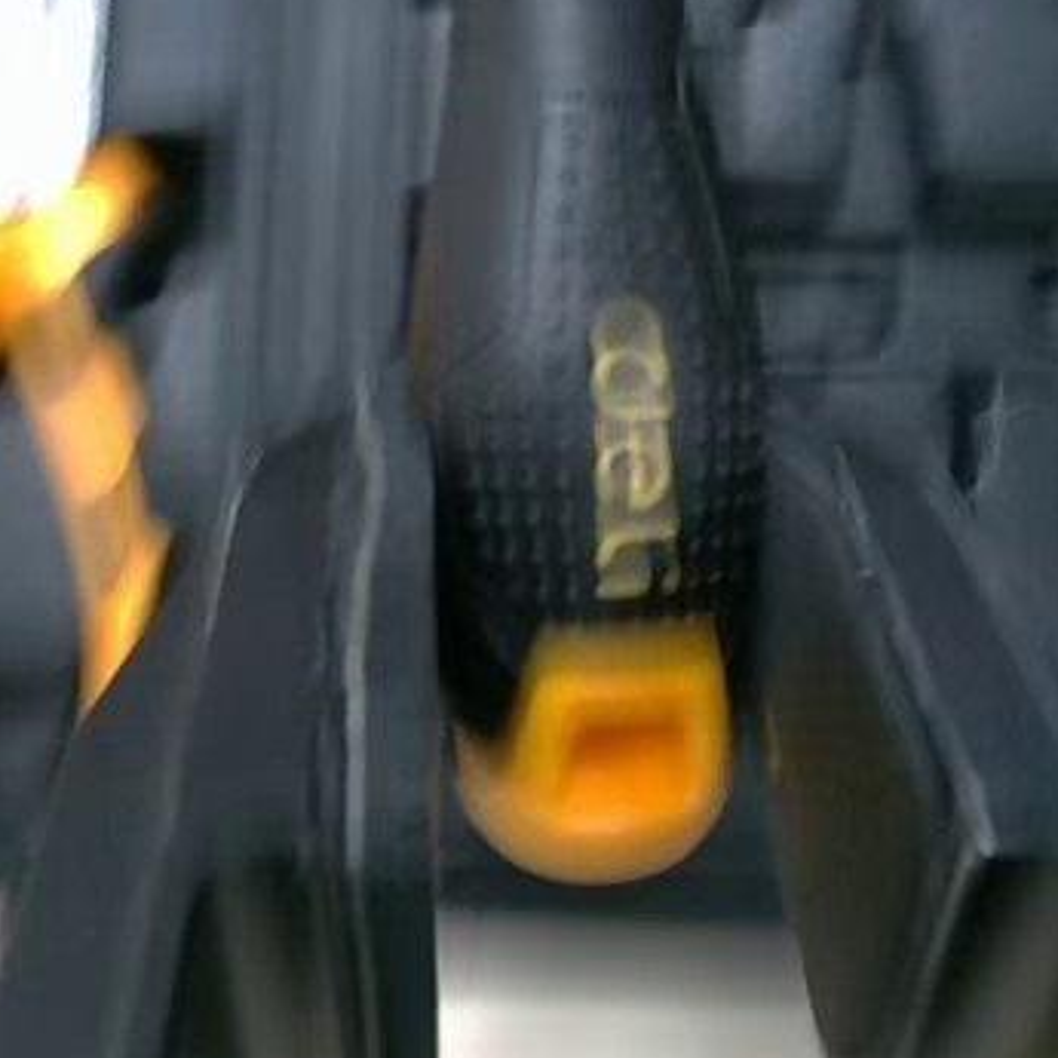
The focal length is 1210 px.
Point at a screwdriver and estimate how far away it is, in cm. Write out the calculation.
Location: (587, 387)
Edges: (417, 274), (722, 243)
Apparent size = √((722 − 417)² + (274 − 243)²) = 307 px
Physical size ≈ 2.1 cm
Depth = focal length × physical size / apparent size = 1210 × 2.1 / 307 = 8.3 cm
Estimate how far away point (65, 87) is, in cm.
15.6
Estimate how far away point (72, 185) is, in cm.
15.3
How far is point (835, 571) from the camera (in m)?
0.070
